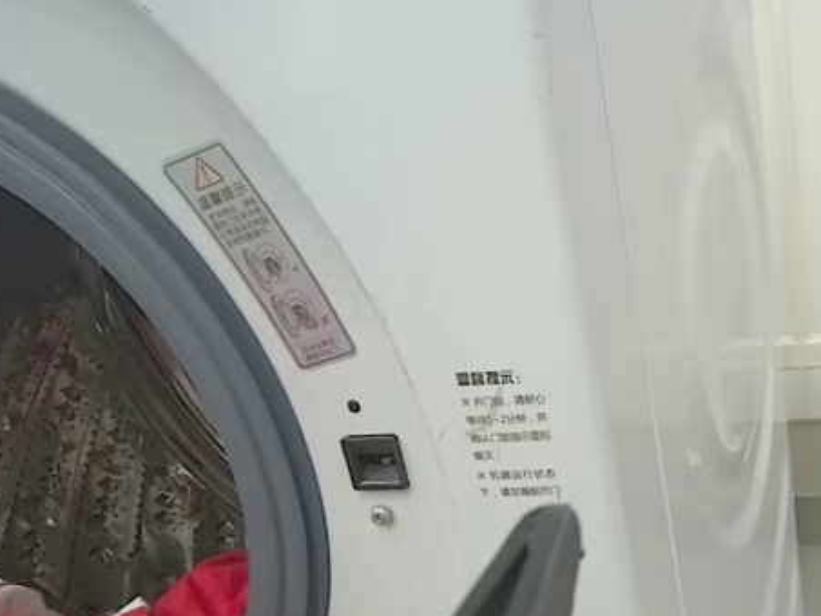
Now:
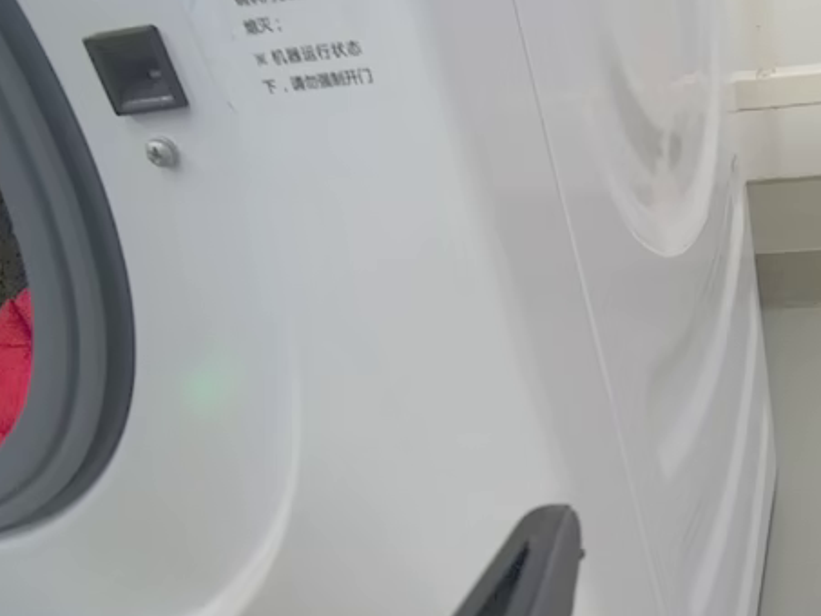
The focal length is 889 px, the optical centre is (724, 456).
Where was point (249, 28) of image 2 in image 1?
[476, 456]
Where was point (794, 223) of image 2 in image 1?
out of view
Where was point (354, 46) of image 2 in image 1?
[550, 472]
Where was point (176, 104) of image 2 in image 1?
[401, 485]
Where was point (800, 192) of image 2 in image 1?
out of view
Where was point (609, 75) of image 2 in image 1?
[704, 431]
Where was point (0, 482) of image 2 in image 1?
out of view
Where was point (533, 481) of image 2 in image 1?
out of view
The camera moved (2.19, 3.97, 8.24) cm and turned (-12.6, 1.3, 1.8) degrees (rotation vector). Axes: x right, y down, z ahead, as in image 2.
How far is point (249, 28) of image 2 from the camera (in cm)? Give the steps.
Match in image 1: (476, 456)
Lens distortion: small
Without the rotation = (476, 456) rotated by (12.6, -1.3, -1.8) degrees = (445, 265)
Parallax in y = 265 - 28 = 237 px
Pixels from centre = 265 - 456 = -191 px
Depth = (focal length * move down - pixels from centre * move ahead) / parallax = (889 * 3.97 - (-191) * 8.24) / 237 = (3529.33 - (-1573.84)) / 237 = 5103.17 / 237 = 21.5 cm
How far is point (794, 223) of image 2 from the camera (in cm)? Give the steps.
Match in image 1: out of view, so can't triangulate
Depth by eye: about 115.3 cm
